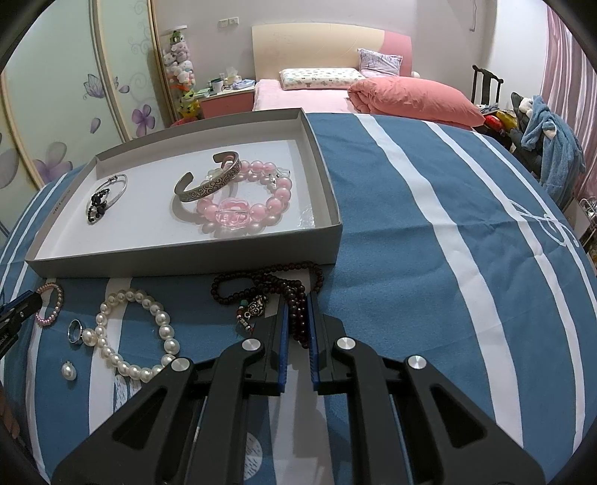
Out of the point at (315, 162) and the point at (125, 139), which is closer in? Answer in a sentence.
Answer: It's the point at (315, 162).
Report the point-to-point distance between the point at (315, 162) and the point at (261, 275). Tell me briefly.
Answer: About 4.2 inches, straight-line.
How much distance separates the camera from the point at (261, 275)? Answer in a sentence.
Answer: It's about 5.3 inches away.
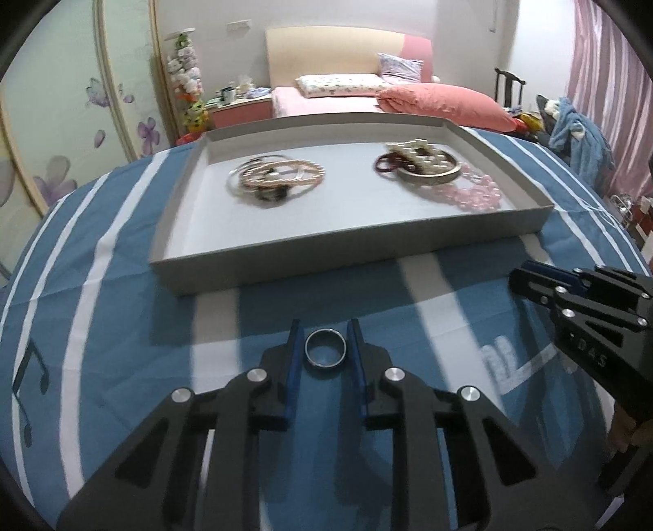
Out of the point at (258, 213) and the point at (317, 304), which is closer in? Answer in a sentence.
Answer: It's the point at (317, 304).
Report the point-to-point distance between the point at (152, 356) and the point at (317, 304). Tell me briefly.
Answer: About 4.0 inches, straight-line.
How much distance separates the camera from the point at (198, 349)? Answer in a sentence.
Answer: It's about 4.6 inches away.
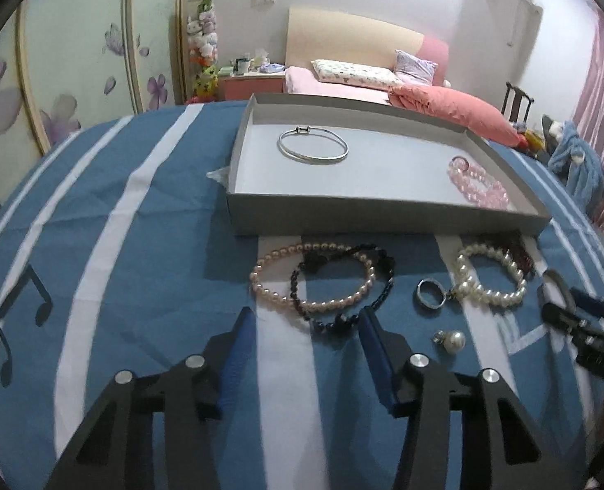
Out of the point at (440, 270) and the point at (106, 181), which is closer in? Answer in a sentence.
Answer: It's the point at (440, 270).
Report the point-to-point distance between the point at (419, 56) and the point at (440, 270). Tell me briefly.
Answer: About 93.4 inches, straight-line.
How much distance separates the camera from the point at (188, 275)? Answer in a sentence.
Answer: It's about 5.4 inches away.
